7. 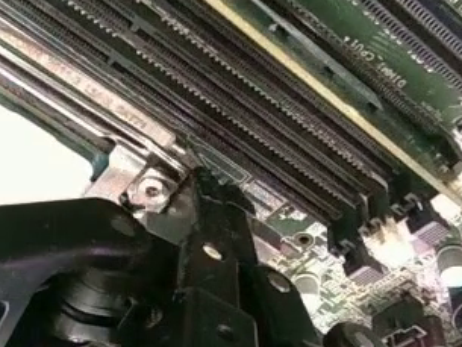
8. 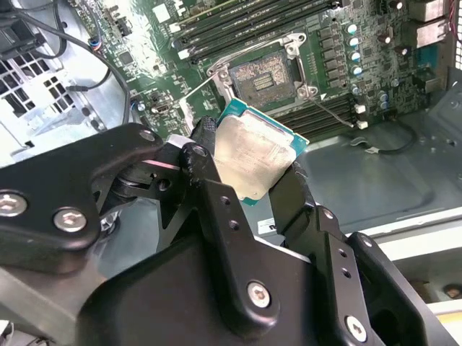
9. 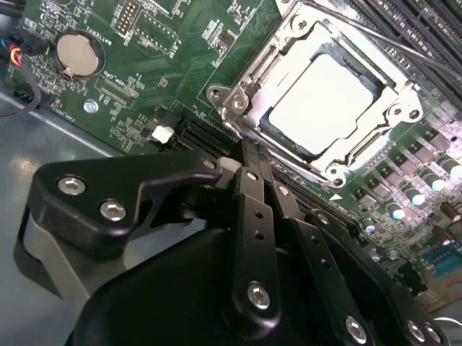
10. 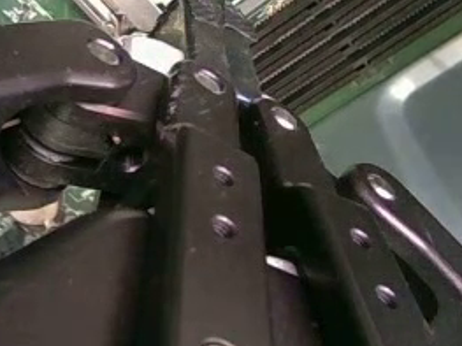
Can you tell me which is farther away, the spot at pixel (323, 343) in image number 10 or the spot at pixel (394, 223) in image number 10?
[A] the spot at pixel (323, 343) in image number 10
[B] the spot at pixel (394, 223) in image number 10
[B] the spot at pixel (394, 223) in image number 10
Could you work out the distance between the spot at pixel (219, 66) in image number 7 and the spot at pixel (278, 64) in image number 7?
1.3 cm
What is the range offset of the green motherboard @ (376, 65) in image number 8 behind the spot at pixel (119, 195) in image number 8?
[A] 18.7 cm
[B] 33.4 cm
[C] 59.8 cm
[A] 18.7 cm
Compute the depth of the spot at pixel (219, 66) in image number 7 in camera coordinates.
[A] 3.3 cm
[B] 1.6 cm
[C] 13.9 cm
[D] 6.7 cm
[C] 13.9 cm
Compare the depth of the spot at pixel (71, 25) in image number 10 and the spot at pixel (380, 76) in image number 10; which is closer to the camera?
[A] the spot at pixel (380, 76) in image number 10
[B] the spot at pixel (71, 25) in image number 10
[B] the spot at pixel (71, 25) in image number 10
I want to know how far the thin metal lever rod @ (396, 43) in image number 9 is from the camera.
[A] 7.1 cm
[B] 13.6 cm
[B] 13.6 cm
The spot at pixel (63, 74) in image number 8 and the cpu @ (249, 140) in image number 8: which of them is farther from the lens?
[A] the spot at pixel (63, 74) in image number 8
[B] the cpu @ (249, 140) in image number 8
[A] the spot at pixel (63, 74) in image number 8
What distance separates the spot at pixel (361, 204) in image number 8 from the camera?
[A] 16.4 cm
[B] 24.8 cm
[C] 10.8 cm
[B] 24.8 cm
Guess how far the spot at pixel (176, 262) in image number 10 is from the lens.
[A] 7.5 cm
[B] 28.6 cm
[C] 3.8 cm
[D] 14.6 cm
[A] 7.5 cm
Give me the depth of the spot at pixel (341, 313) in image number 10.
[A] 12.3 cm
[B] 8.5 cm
[B] 8.5 cm
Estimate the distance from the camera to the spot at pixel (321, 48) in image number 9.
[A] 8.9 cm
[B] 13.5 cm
[B] 13.5 cm
